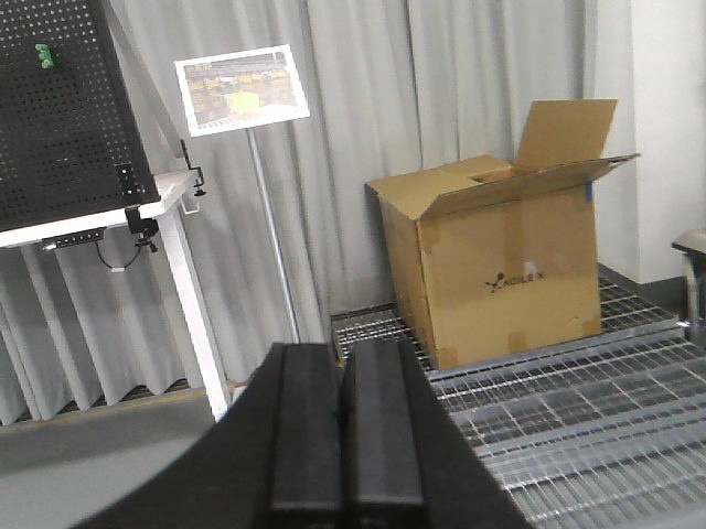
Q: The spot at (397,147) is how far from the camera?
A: The depth is 2.04 m.
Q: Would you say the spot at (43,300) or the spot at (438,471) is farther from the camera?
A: My answer is the spot at (43,300).
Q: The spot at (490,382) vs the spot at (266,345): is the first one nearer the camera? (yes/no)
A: yes
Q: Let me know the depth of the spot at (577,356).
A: The spot at (577,356) sits about 1.56 m away.
